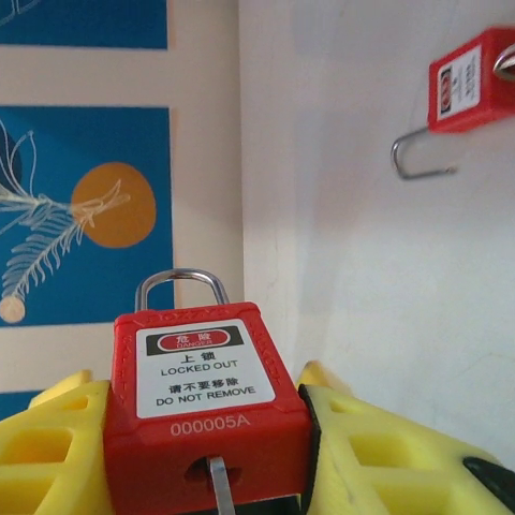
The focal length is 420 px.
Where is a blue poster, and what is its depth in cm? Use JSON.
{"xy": [12, 215], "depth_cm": 78.0}
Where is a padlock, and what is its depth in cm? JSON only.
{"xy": [203, 392], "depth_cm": 8.3}
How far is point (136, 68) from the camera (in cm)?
79.2
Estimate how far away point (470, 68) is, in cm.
20.1
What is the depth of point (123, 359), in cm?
9.3
